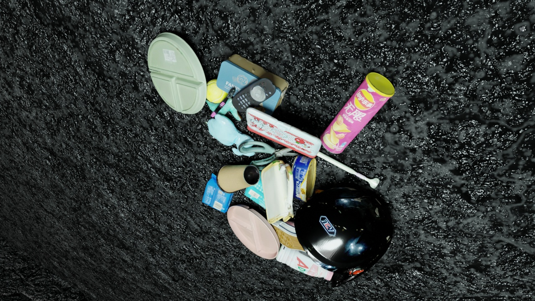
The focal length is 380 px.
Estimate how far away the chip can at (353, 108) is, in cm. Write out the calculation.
Edge pixels: (386, 78), (324, 147)
True size across the line of sight: about 21.9 cm
Apparent size = sqrt((386 - 324)^2 + (147 - 78)^2) = 93 px
Distance = focal length * true size / apparent size = 380 * 21.9 / 93 = 89.5 cm
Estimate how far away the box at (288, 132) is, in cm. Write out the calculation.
Edge pixels: (246, 116), (319, 150)
True size across the line of sight: about 20.7 cm
Apparent size = sqrt((319 - 246)^2 + (150 - 116)^2) = 81 px
Distance = focal length * true size / apparent size = 380 * 20.7 / 81 = 97.1 cm
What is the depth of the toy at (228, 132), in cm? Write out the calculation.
Edge pixels: (210, 118), (253, 155)
True size across the line of sight: about 16.3 cm
Apparent size = sqrt((253 - 210)^2 + (155 - 118)^2) = 57 px
Distance = focal length * true size / apparent size = 380 * 16.3 / 57 = 108.7 cm
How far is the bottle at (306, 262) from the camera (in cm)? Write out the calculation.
Edge pixels: (278, 251), (332, 276)
True size across the line of sight: about 20.4 cm
Apparent size = sqrt((332 - 278)^2 + (276 - 251)^2) = 60 px
Distance = focal length * true size / apparent size = 380 * 20.4 / 60 = 129.2 cm
